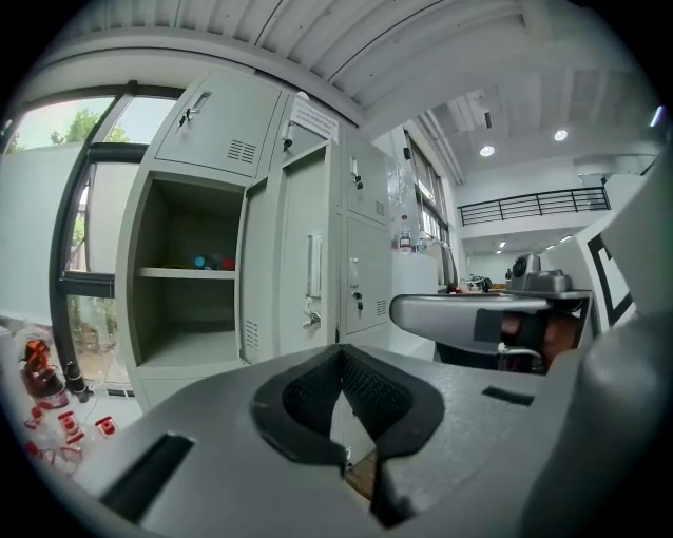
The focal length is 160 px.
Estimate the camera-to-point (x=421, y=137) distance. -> It's about 321.2 centimetres away.
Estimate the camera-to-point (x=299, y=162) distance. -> It's about 25.1 centimetres away.
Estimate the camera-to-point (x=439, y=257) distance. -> It's about 199.3 centimetres away.
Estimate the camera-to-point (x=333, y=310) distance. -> It's about 20.1 centimetres away.
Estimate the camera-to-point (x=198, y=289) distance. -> It's about 55.1 centimetres away.
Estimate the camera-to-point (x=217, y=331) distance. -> It's about 47.3 centimetres away.
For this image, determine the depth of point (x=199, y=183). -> About 28.0 centimetres from the camera.
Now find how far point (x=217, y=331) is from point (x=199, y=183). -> Just about 48.0 centimetres.
